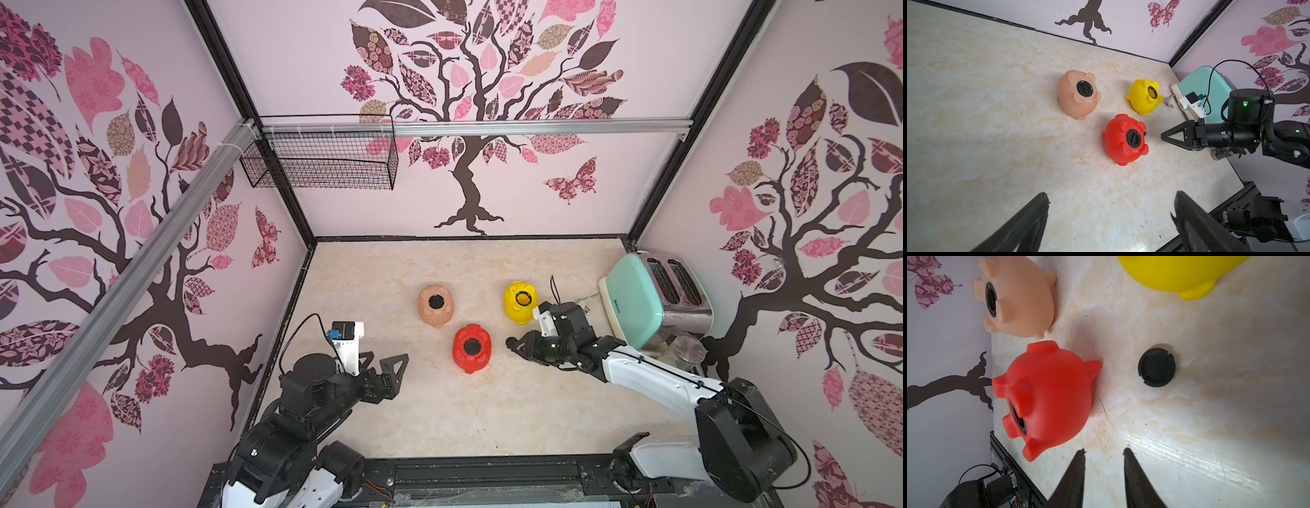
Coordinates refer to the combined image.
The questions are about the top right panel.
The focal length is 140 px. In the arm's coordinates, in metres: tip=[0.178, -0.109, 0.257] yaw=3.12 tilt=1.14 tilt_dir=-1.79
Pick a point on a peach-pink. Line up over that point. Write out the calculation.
Peach-pink: pixel (1085, 88)
Spot straight below the gripper: (1060, 219)
Gap right in the picture ≈ -0.004 m
Gap up in the picture ≈ 0.251 m
Picture right, in the arm's axes = (cos(yaw), sin(yaw)) = (cos(3.12), sin(3.12)) = (-1.000, 0.022)
Picture up, in the arm's axes = (-sin(yaw), cos(yaw)) = (-0.022, -1.000)
Move = gap right · picture right + gap up · picture up = -0.004 · (-1.000, 0.022) + 0.251 · (-0.022, -1.000) = (-0.002, -0.251) m
Target = tip + move = (0.178, -0.109) + (-0.002, -0.251) = (0.176, -0.360) m
Distance to move = √((-0.002)² + (-0.251)²) = 0.251 m
Already lined up (within 0.02 m)? 0.251 ≥ 0.02, so no
